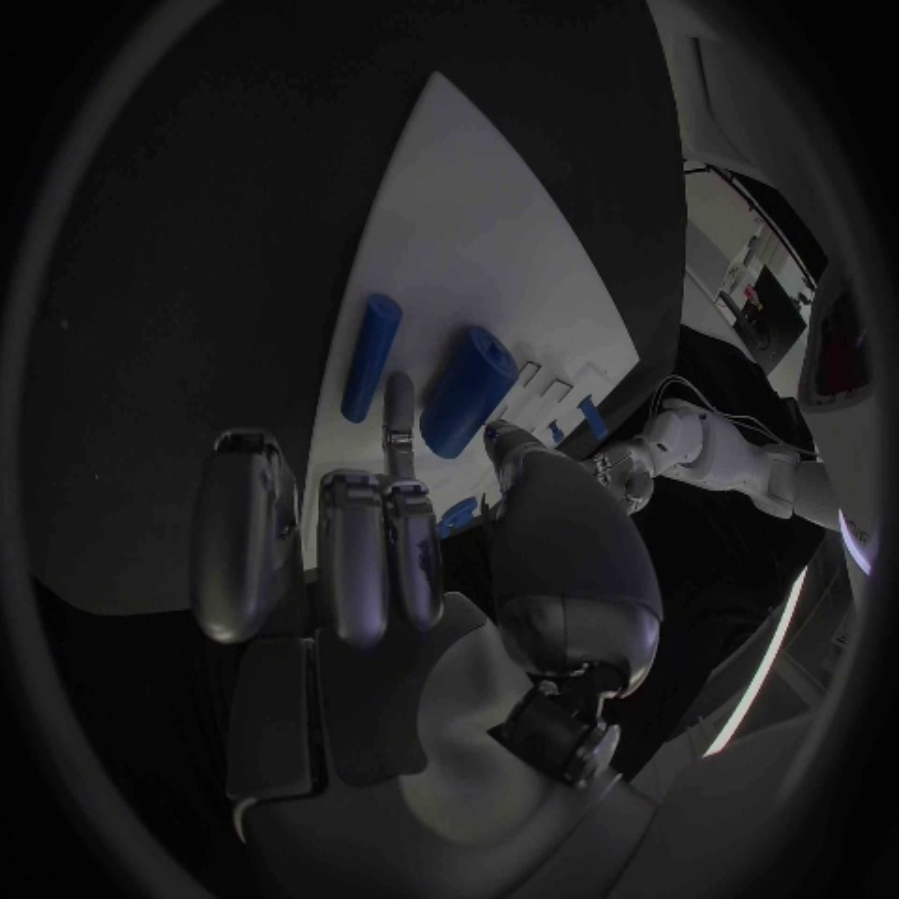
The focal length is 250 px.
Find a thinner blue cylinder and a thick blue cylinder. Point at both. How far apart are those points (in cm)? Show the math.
Thinner blue cylinder: at (373, 358), depth ≈ 8.9 cm
Thick blue cylinder: at (465, 388), depth ≈ 10.7 cm
Offset in the image plane ≈ 3.6 cm
Depth offset = 10.7 - 8.9 = 1.8 cm
Total distance = √(offset in the image plane² + depth offset²) = √(3.6² + 1.8²) = 4.0 cm
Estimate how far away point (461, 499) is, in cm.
35.4
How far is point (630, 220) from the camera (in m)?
0.092
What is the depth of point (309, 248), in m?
0.061
